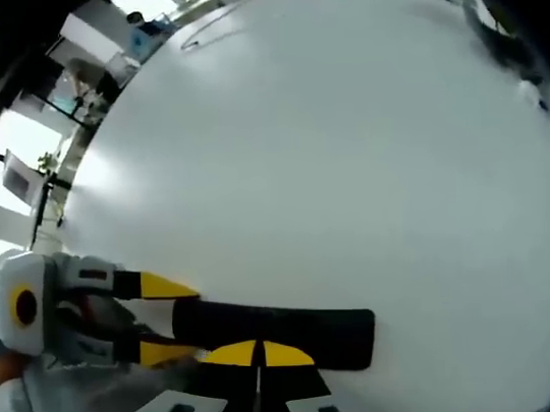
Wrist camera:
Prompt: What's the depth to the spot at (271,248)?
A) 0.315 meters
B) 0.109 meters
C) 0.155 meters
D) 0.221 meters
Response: C) 0.155 meters

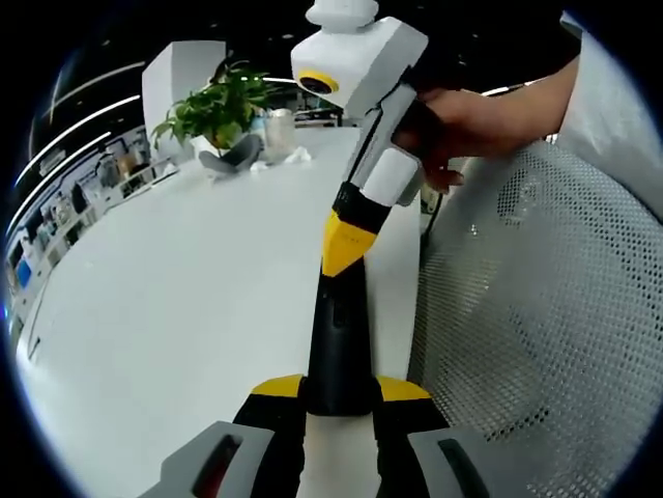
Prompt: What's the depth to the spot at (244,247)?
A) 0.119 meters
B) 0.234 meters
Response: B) 0.234 meters

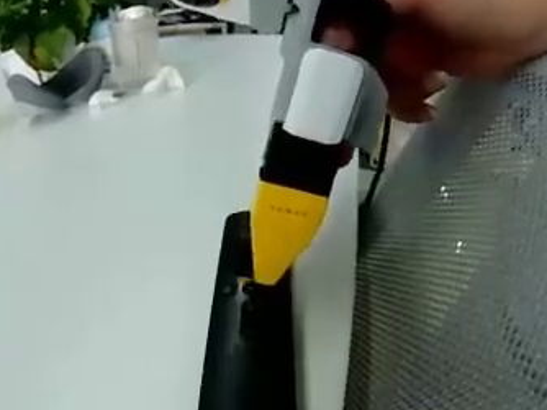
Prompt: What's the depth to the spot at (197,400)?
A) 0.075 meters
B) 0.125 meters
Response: B) 0.125 meters

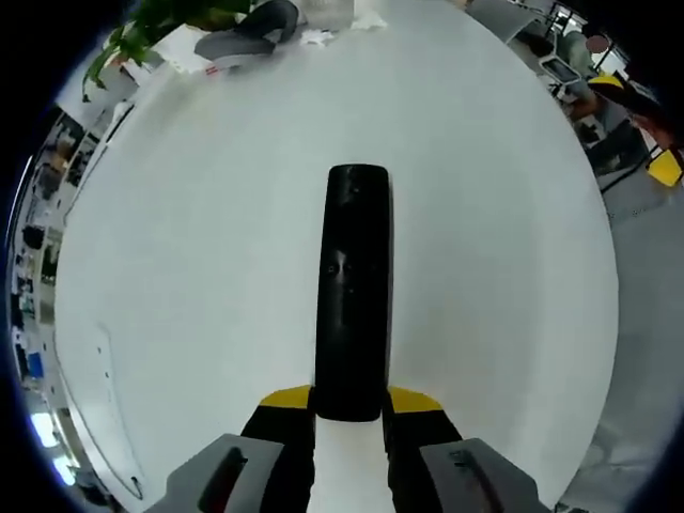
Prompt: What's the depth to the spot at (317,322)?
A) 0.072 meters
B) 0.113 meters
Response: B) 0.113 meters

